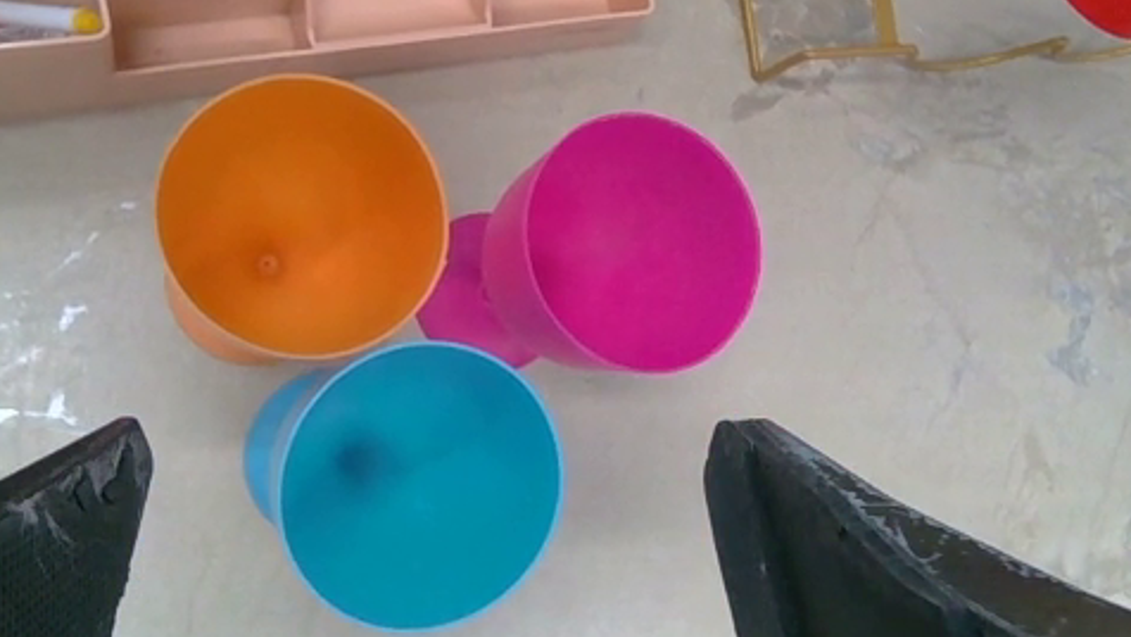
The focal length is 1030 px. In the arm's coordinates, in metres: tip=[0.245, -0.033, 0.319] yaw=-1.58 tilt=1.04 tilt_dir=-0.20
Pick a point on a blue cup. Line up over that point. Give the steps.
Blue cup: at (400, 452)
Spot straight below the gripper: (255, 449)
Error right in the image: about 0.047 m
Error up in the image: about -0.002 m
Image right, in the arm's axes = (cos(yaw), sin(yaw)) = (cos(-1.58), sin(-1.58)) = (-0.009, -1.000)
Image up, in the arm's axes = (-sin(yaw), cos(yaw)) = (1.000, -0.009)
Move = error right * image right + error up * image up = 0.047 * (-0.009, -1.000) + (-0.002) * (1.000, -0.009) = (-0.002, -0.047) m
New position = tip + move = (0.245, -0.033) + (-0.002, -0.047) = (0.243, -0.080) m
Distance to move = sqrt((-0.002)^2 + (-0.047)^2) = 0.047 m
Lined up before moving (within 0.02 m)? 0.047 >= 0.02, so no
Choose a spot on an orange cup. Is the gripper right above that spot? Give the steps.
Orange cup: at (300, 191)
Spot straight below the gripper: (255, 449)
Error right in the image: about 0.003 m
Error up in the image: about 0.090 m
Image right, in the arm's axes = (cos(yaw), sin(yaw)) = (cos(-1.58), sin(-1.58)) = (-0.009, -1.000)
Image up, in the arm's axes = (-sin(yaw), cos(yaw)) = (1.000, -0.009)
Move = error right * image right + error up * image up = 0.003 * (-0.009, -1.000) + 0.090 * (1.000, -0.009) = (0.090, -0.004) m
New position = tip + move = (0.245, -0.033) + (0.090, -0.004) = (0.335, -0.037) m
Distance to move = sqrt(0.090^2 + (-0.004)^2) = 0.090 m
Lined up (within 0.02 m)? 0.090 >= 0.02, so no
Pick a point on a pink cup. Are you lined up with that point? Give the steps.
Pink cup: at (602, 279)
Spot straight below the gripper: (255, 449)
Error right in the image: about 0.126 m
Error up in the image: about 0.067 m
Image right, in the arm's axes = (cos(yaw), sin(yaw)) = (cos(-1.58), sin(-1.58)) = (-0.009, -1.000)
Image up, in the arm's axes = (-sin(yaw), cos(yaw)) = (1.000, -0.009)
Move = error right * image right + error up * image up = 0.126 * (-0.009, -1.000) + 0.067 * (1.000, -0.009) = (0.066, -0.127) m
New position = tip + move = (0.245, -0.033) + (0.066, -0.127) = (0.311, -0.160) m
Distance to move = sqrt(0.066^2 + (-0.127)^2) = 0.143 m
Lined up (within 0.02 m)? 0.143 >= 0.02, so no
